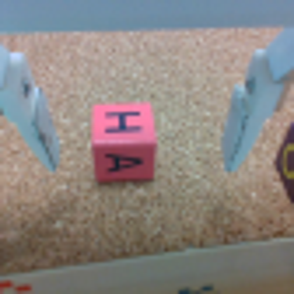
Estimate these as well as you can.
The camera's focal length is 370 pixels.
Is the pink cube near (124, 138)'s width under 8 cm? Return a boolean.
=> True
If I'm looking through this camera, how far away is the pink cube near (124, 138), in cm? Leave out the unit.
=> 20.4
